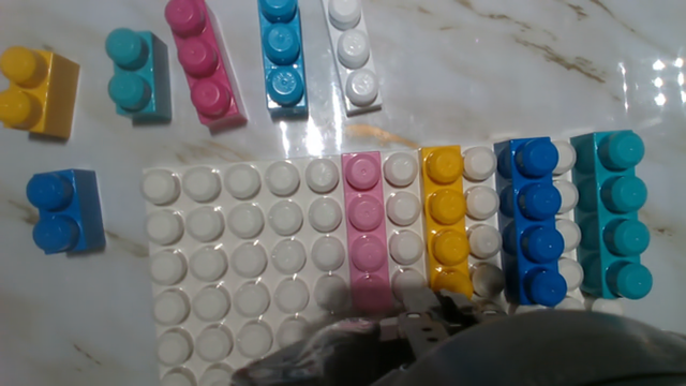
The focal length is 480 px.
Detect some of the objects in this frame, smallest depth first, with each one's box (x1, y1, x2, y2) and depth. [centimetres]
1. blue building block: [494, 138, 567, 307]; 35.8 cm
2. blue building block: [106, 28, 172, 123]; 36.0 cm
3. pink building block: [165, 0, 247, 131]; 36.1 cm
4. blue building block: [571, 131, 653, 299]; 36.7 cm
5. blue building block: [258, 0, 308, 118]; 37.1 cm
6. blue building block: [27, 169, 105, 254]; 37.3 cm
7. yellow building block: [421, 146, 473, 297]; 37.4 cm
8. yellow building block: [0, 46, 79, 138]; 37.5 cm
9. white building block: [322, 0, 383, 116]; 38.5 cm
10. pink building block: [342, 152, 392, 312]; 39.1 cm

